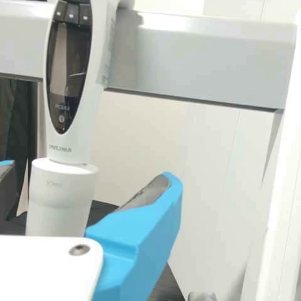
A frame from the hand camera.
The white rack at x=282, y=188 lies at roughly 15.0 centimeters from the camera.
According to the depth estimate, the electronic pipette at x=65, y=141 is 15.4 centimeters from the camera.
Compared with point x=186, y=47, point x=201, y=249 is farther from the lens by 18.9 centimeters.
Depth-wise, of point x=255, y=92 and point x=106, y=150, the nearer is point x=255, y=92.
